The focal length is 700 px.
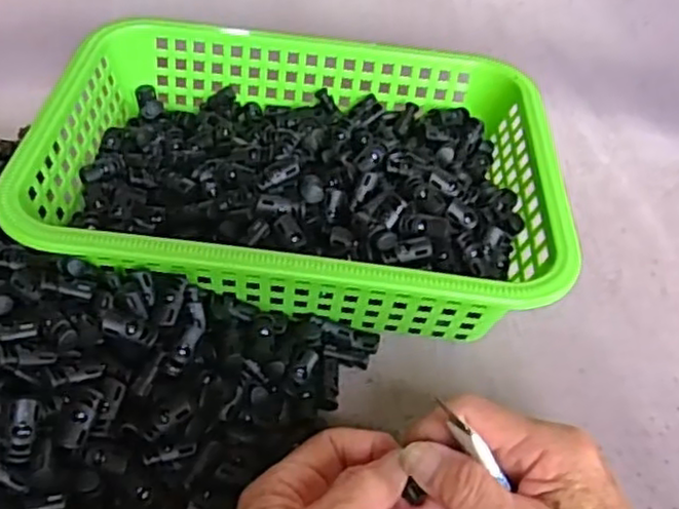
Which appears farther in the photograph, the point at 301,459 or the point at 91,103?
the point at 91,103

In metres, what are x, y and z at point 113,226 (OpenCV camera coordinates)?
(-0.129, -0.016, 0.391)

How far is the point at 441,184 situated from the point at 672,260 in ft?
0.616

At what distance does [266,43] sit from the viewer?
0.481m

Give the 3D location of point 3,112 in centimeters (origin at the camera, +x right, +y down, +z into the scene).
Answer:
(-25.9, -11.0, 52.1)

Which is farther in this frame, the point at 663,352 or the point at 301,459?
the point at 663,352

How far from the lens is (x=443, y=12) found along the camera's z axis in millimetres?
716

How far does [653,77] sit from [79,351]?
22.24 inches

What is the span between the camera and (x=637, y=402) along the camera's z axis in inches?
15.72

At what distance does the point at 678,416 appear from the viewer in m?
0.396

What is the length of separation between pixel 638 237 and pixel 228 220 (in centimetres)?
28.8

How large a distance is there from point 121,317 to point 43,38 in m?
0.368

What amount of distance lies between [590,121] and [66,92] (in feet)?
1.360

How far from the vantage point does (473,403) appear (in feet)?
1.014

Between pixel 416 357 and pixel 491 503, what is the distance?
0.136 m

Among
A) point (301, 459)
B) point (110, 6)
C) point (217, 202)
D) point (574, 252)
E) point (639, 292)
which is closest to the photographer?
point (301, 459)

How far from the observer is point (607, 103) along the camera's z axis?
0.621 meters

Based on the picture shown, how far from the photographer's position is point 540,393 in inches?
15.56

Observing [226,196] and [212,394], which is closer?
[212,394]

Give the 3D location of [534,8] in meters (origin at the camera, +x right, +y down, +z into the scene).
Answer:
(0.203, -0.257, 0.744)

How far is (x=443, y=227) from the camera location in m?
0.376

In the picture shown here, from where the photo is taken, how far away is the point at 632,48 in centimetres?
69.5

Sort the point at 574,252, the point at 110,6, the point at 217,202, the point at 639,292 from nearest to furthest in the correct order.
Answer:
the point at 574,252, the point at 217,202, the point at 639,292, the point at 110,6
